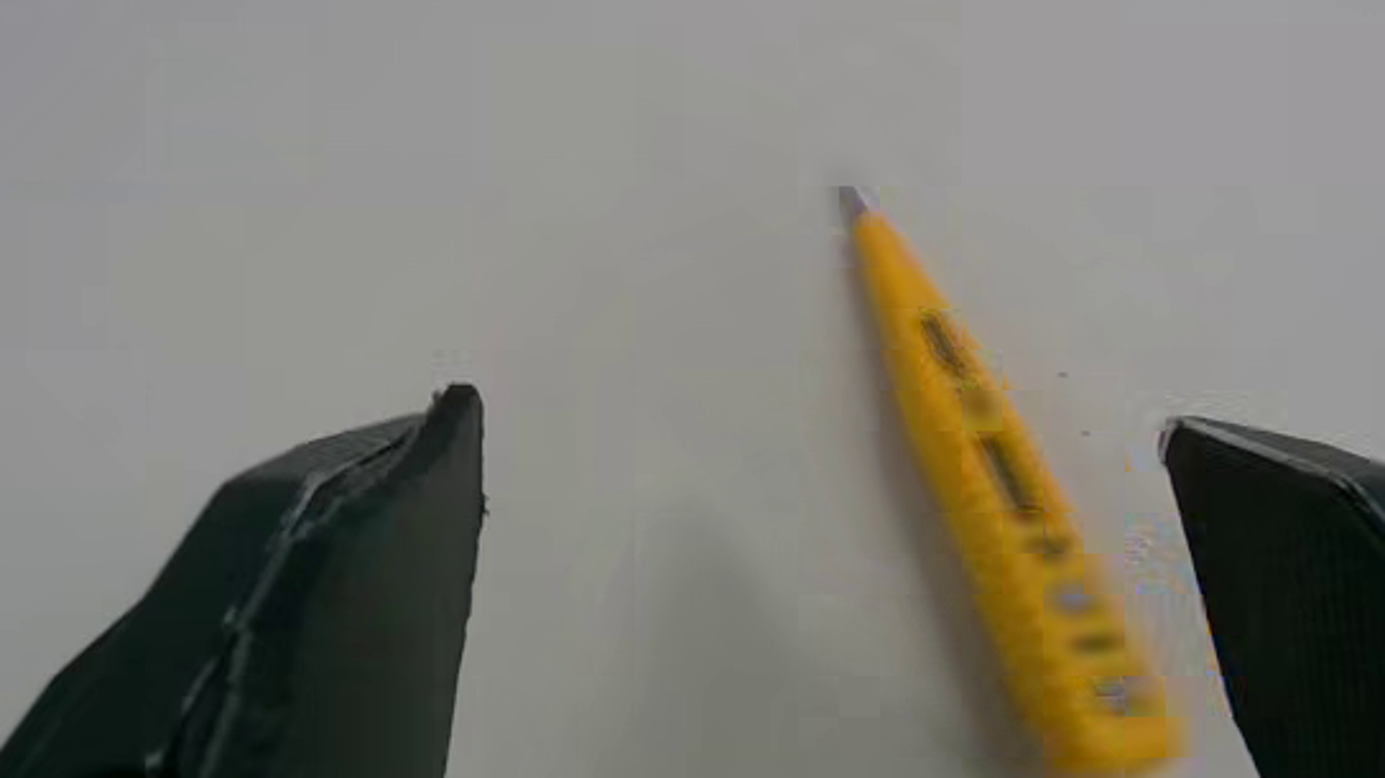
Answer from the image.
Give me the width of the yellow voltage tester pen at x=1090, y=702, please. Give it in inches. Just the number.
0.6
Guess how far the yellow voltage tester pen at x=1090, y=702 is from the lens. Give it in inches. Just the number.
5.0
